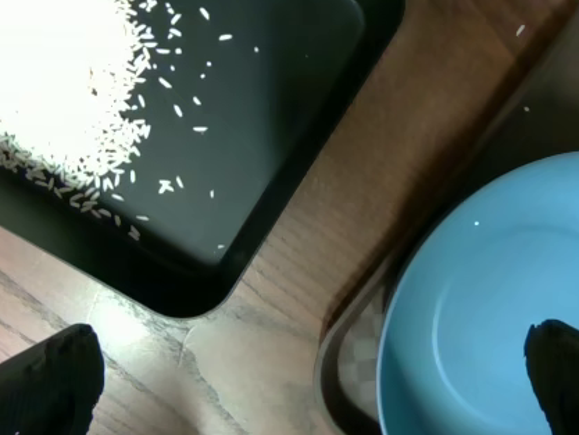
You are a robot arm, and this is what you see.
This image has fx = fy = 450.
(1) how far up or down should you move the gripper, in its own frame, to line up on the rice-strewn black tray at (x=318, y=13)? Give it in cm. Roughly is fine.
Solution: For the arm to point straight at the rice-strewn black tray at (x=318, y=13), its up/down shift in the end effector's frame is 5 centimetres up.
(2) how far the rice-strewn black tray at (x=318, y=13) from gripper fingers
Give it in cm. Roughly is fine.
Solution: The rice-strewn black tray at (x=318, y=13) is 18 centimetres away.
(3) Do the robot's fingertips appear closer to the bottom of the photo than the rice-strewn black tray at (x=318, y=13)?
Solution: Yes.
